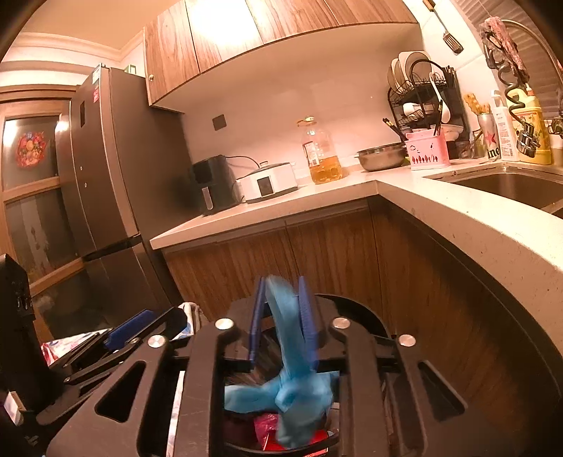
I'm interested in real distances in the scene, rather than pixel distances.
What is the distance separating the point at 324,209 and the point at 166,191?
867 millimetres

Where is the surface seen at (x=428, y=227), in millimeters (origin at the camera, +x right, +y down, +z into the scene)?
(288, -5, 353)

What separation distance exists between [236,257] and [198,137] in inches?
37.26

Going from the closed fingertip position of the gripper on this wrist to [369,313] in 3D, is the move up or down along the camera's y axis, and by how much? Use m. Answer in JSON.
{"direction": "down", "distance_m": 0.058}

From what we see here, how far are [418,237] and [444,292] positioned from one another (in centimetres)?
16.1

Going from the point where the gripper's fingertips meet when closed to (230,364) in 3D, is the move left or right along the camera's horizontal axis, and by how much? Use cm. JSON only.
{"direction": "left", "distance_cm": 1.9}

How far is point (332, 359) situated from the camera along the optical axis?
0.066 meters

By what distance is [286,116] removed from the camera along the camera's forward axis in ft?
3.826

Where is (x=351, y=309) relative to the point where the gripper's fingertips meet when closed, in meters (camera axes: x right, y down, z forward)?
(0.086, 0.062, 0.116)

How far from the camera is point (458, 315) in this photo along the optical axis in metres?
0.237

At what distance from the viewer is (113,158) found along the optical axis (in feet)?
2.390

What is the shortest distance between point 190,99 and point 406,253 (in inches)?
54.48

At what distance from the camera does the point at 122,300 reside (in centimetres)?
93.4

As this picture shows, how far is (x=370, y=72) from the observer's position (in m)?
0.971

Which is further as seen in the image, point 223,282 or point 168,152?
point 168,152

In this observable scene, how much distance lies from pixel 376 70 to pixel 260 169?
37.72 inches

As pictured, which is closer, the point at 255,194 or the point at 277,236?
the point at 277,236

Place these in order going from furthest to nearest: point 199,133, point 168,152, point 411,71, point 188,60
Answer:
point 199,133, point 168,152, point 188,60, point 411,71

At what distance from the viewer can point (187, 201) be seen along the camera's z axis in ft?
4.076

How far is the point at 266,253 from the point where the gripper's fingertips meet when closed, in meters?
0.687

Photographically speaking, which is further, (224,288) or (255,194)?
(255,194)

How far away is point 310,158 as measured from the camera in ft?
3.283

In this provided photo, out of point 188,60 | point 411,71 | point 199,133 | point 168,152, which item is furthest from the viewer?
point 199,133

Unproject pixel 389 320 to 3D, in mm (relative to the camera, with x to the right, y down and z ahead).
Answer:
(468, 387, 789)

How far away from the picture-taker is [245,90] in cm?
115.6

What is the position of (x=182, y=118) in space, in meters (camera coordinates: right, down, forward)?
(-0.689, -0.786, 1.279)

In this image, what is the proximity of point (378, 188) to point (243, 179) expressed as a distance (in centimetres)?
63.2
